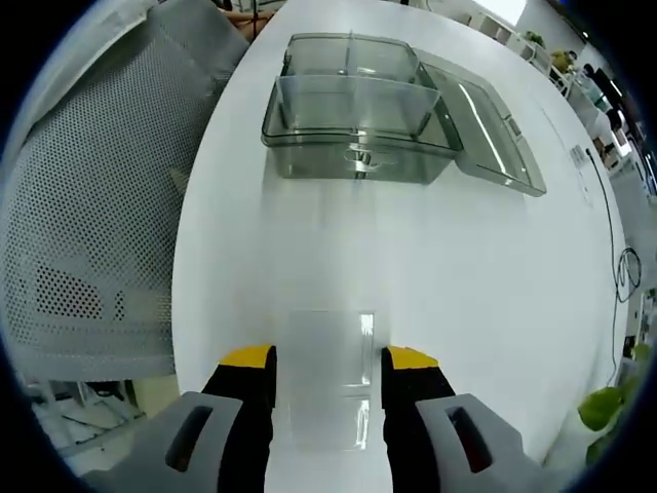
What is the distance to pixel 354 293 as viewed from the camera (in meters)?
0.13

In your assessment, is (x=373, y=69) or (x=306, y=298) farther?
(x=373, y=69)

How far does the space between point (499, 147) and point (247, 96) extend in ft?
0.81

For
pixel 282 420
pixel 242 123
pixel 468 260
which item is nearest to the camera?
pixel 282 420

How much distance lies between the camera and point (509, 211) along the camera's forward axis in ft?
0.48

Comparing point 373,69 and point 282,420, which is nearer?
point 282,420

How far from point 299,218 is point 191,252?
0.270 feet

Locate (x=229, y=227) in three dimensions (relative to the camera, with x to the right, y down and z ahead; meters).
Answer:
(-0.069, -0.016, 0.137)

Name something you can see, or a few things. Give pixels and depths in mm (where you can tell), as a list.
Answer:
- open plastic box (354, 162): 122 mm
- mesh chair (91, 227)
- clear dividers (326, 390)

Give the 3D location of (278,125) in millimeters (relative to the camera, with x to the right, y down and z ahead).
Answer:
(-34, -84, 126)

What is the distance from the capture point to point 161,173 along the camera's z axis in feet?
0.45

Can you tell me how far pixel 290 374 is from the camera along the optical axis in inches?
4.62

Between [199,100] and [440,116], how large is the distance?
0.25 m

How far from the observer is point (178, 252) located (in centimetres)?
13.2

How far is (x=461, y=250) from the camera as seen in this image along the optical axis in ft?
0.45

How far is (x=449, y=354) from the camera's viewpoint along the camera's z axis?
12.0cm

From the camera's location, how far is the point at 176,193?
0.491 ft

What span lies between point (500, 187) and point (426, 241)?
0.11 m
